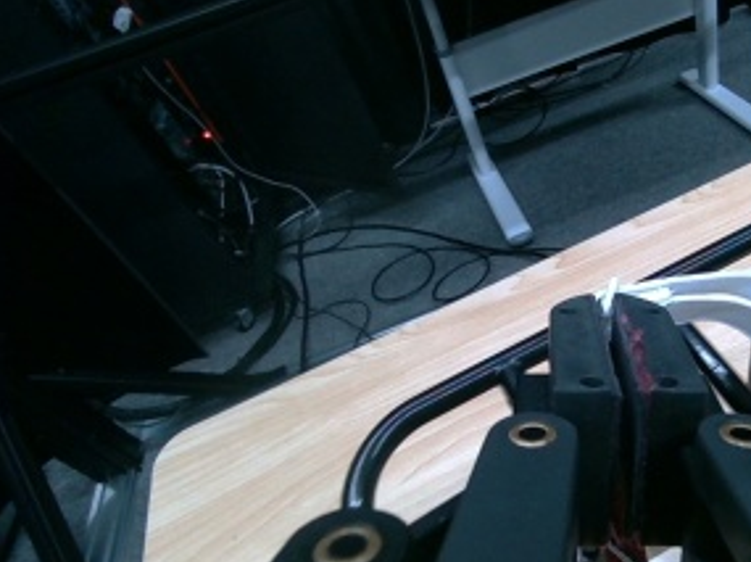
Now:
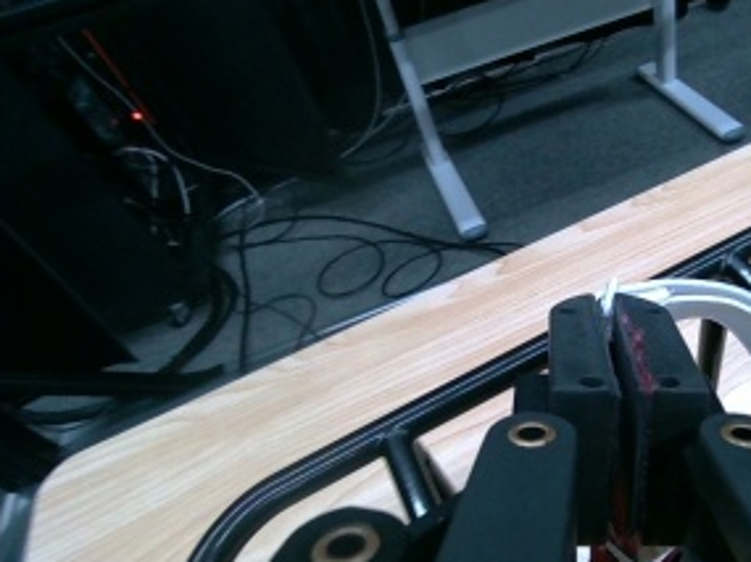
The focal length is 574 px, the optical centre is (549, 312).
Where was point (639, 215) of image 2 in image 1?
[689, 210]
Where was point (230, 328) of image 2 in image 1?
[291, 332]
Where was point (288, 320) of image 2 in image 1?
[345, 324]
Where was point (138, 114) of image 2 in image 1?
[208, 133]
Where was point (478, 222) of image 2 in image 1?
[524, 229]
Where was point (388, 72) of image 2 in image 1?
[438, 87]
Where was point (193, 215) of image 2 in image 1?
[257, 226]
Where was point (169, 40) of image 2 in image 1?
[237, 64]
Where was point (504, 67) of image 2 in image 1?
[548, 78]
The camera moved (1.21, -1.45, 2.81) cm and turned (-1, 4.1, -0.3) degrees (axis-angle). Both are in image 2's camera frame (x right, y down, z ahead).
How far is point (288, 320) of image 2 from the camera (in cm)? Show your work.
Match in image 1: (345, 324)
Lens distortion: small
Corrected for the turn = (345, 324) rotated by (1, -4.1, 0.3) degrees = (297, 313)
Shift in x = 297 − 288 = 9 px, too small to triangulate
Estimated depth ≈ 135.4 cm
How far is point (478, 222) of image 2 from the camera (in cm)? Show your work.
Match in image 1: (524, 229)
Lens distortion: small
Corrected for the turn = (524, 229) rotated by (1, -4.1, 0.3) degrees = (483, 218)
Shift in x = 483 − 478 = 5 px, too small to triangulate
Estimated depth ≈ 141.5 cm
